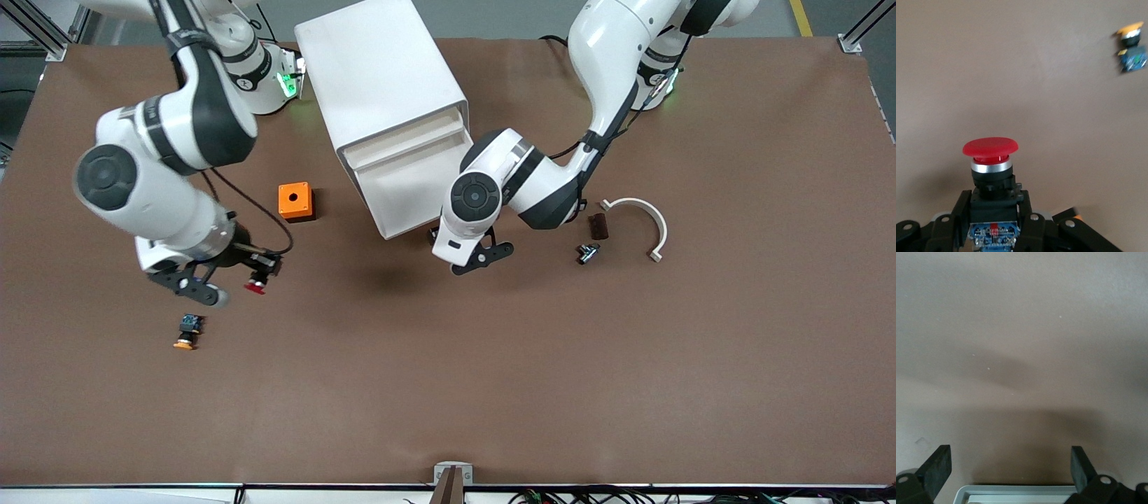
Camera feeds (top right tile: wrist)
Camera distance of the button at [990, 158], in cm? 13.2 cm.
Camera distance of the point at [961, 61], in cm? 38.8 cm.
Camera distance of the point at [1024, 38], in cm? 38.3 cm.
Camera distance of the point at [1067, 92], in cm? 40.5 cm.
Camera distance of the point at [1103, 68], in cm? 39.9 cm.
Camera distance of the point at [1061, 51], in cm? 39.0 cm.
